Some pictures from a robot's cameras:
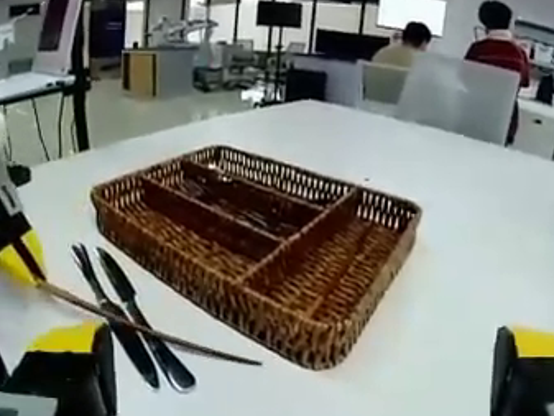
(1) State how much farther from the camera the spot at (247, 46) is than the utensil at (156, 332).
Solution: 4997 mm
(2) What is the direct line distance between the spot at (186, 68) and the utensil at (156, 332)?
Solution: 5458 mm
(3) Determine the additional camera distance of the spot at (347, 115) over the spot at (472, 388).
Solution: 850 mm
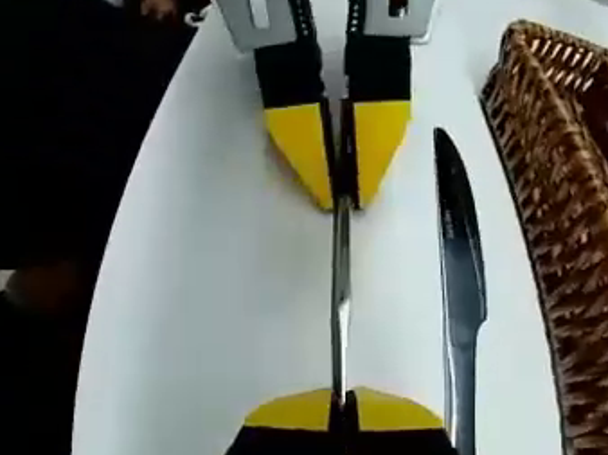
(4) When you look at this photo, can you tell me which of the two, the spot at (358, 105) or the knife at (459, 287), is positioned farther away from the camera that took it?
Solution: the knife at (459, 287)
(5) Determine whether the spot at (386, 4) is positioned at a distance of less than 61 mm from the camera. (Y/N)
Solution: N
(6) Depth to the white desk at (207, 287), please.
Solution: 142 mm
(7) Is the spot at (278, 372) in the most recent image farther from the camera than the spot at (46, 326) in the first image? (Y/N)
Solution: N
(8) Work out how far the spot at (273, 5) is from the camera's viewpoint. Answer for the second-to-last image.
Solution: 3850 mm
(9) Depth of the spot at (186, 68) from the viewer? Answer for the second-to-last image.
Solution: 5044 mm
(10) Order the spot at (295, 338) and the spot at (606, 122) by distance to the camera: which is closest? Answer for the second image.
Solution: the spot at (295, 338)
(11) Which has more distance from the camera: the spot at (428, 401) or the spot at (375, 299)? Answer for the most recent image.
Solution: the spot at (375, 299)
